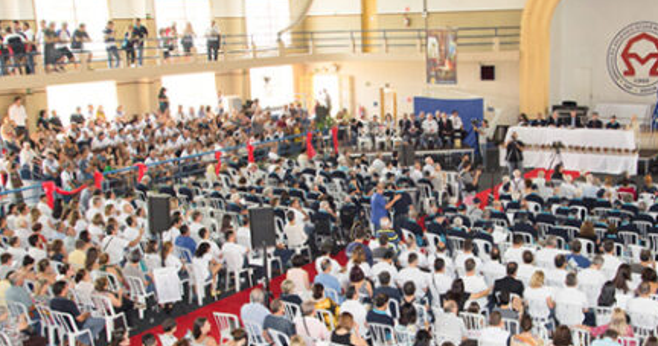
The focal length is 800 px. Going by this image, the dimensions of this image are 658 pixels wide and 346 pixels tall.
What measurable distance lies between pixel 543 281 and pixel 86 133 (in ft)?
53.7

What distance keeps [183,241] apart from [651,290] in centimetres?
755

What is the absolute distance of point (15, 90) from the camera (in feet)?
79.9

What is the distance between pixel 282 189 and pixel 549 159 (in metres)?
9.33

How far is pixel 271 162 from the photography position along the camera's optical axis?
2113cm

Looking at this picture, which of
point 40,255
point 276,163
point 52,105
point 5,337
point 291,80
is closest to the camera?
point 5,337

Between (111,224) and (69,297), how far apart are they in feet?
9.09

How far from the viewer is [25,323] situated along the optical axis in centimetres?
1082

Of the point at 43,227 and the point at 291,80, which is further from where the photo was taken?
the point at 291,80

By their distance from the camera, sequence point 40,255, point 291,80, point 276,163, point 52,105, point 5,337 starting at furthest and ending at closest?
point 291,80
point 52,105
point 276,163
point 40,255
point 5,337

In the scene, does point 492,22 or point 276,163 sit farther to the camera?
point 492,22

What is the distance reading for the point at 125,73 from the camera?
24.3 m

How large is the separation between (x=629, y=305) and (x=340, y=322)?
3.52 meters

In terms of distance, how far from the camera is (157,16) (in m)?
28.7

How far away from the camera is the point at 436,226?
13968 mm

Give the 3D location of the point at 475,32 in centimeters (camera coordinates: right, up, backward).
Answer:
(529, 503, -2879)

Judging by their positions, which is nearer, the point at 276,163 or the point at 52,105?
the point at 276,163

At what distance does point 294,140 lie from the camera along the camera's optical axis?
25702mm

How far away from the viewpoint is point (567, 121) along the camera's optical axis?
25810mm

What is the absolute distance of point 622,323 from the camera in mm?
8264

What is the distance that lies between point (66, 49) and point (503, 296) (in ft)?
51.7

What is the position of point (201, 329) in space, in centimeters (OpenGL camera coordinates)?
(-144, -179, -919)

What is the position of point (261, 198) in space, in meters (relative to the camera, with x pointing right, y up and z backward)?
(-1.37, -0.54, -16.61)
